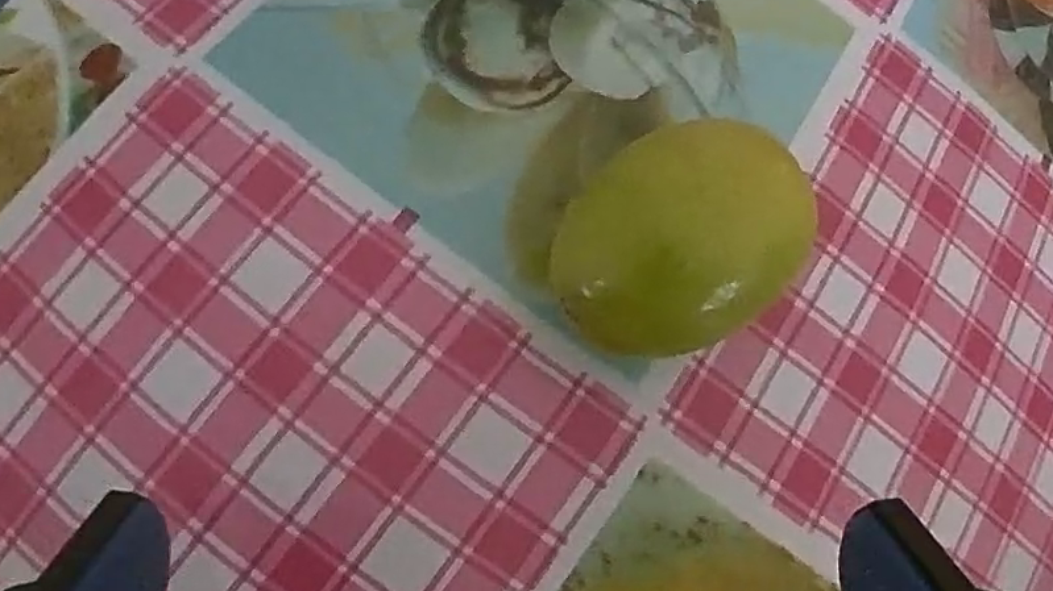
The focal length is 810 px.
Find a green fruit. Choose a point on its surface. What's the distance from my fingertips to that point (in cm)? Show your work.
Where the fingertips would meet: at (495, 471), depth ≈ 13.1 cm
Green fruit: at (682, 238), depth ≈ 12.7 cm
Forward = object depth - fingertip depth = 12.7 - 13.1 = -0.4 cm
Right of the fingertips ≈ 3.0 cm
Down from the fingertips ≈ -3.8 cm
Distance = √(forward² + right² + down²) = √((-0.4)² + 3.0² + (-3.8)²) = 4.9 cm
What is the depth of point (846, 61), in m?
0.18
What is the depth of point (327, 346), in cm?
14.1
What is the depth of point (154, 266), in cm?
14.0
